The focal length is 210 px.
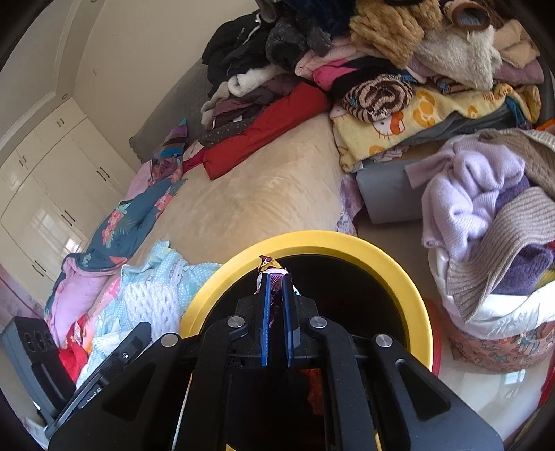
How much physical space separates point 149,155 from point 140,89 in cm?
72.8

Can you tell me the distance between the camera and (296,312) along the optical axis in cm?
8.8

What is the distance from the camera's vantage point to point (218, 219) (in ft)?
1.59

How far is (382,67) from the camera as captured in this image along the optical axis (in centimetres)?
39.1

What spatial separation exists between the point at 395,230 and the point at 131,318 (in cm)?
72.4

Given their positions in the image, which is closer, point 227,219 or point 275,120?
point 227,219

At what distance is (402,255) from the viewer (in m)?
0.56

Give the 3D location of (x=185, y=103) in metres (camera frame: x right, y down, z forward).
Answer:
(-0.681, -0.935, 1.303)

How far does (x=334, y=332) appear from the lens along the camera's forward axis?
7.4cm

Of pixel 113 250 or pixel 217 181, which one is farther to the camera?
pixel 113 250

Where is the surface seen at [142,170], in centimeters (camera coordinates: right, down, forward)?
(-99.4, -42.5, 132.3)

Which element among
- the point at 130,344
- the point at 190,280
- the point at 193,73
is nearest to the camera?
the point at 130,344

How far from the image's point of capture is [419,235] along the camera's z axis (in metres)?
0.56

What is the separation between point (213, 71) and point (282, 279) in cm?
103.7

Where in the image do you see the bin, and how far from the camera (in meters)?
(312,245), 0.226 meters

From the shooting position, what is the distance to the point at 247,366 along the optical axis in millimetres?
67

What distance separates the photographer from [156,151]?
175.1 cm

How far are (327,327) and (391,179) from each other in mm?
594
